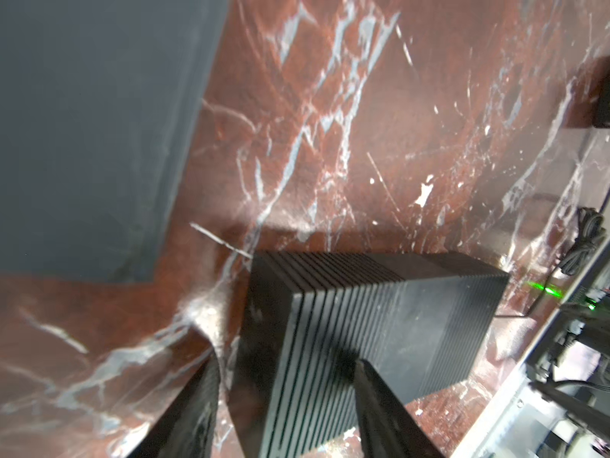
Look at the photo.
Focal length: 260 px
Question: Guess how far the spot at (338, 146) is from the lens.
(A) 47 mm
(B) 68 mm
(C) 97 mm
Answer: C

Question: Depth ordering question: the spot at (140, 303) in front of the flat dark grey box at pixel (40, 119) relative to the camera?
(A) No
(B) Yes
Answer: A

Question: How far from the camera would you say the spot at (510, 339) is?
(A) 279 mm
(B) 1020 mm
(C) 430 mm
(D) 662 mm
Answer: A

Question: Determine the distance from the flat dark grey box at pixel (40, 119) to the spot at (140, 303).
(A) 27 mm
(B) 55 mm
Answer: B

